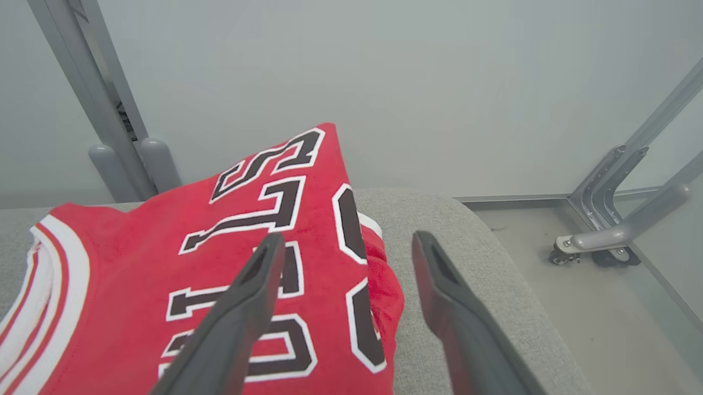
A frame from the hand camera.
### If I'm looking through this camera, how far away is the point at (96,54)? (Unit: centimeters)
I'd estimate 39.0 centimeters.

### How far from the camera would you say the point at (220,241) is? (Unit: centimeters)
Estimated at 16.2 centimeters.

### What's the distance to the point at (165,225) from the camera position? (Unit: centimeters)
18.9 centimeters or so.

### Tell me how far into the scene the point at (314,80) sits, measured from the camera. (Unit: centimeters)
48.3 centimeters, roughly.

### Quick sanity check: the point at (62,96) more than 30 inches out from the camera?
no

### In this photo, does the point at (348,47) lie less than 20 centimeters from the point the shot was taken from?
no

